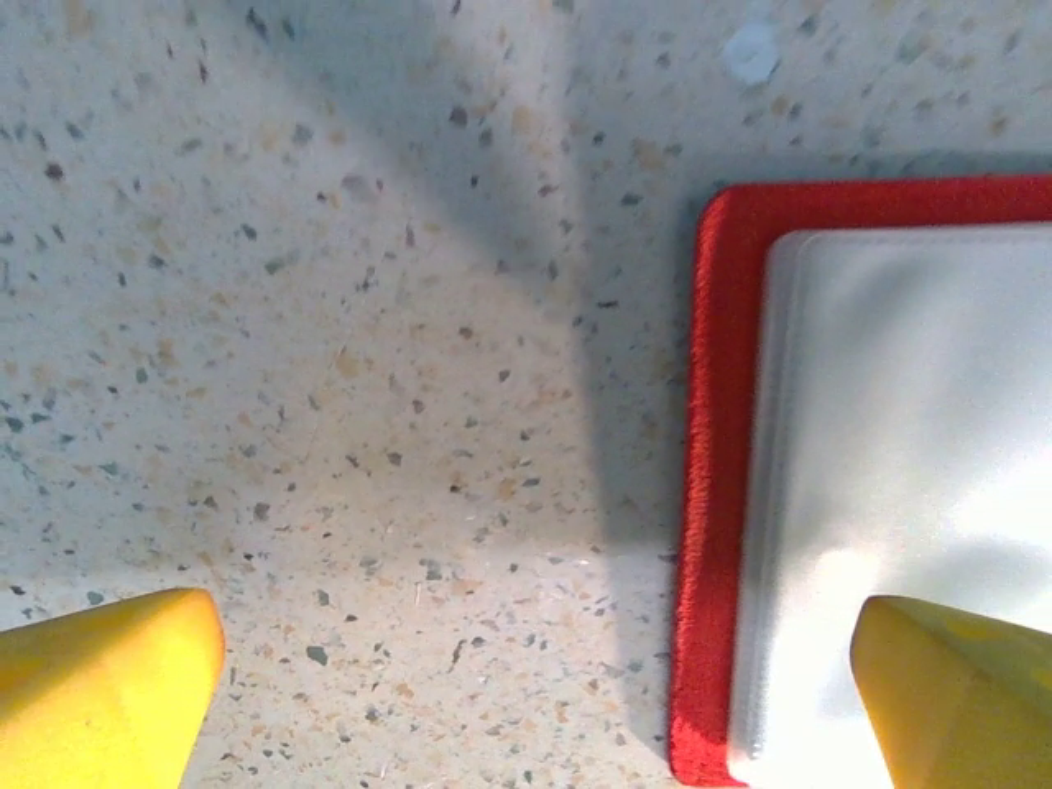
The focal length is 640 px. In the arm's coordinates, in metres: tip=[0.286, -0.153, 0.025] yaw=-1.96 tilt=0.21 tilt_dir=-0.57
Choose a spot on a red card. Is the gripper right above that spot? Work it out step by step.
Red card: pixel (747, 217)
Where the gripper would land: (531, 572)
Gap right in the picture ≈ 0.030 m
Gap up in the picture ≈ 0.058 m
Picture right, in the arm's axes = (cos(yaw), sin(yaw)) = (cos(-1.96), sin(-1.96)) = (-0.379, -0.925)
Picture up, in the arm's axes = (-sin(yaw), cos(yaw)) = (0.925, -0.379)
Move = gap right × picture right + gap up × picture up = 0.030 × (-0.379, -0.925) + 0.058 × (0.925, -0.379) = (0.042, -0.050) m
New position = tip + move = (0.286, -0.153) + (0.042, -0.050) = (0.328, -0.203) m
Distance to move = √(0.042² + (-0.050)²) = 0.065 m
Lined up (within 0.02 m)? 0.065 ≥ 0.02, so no
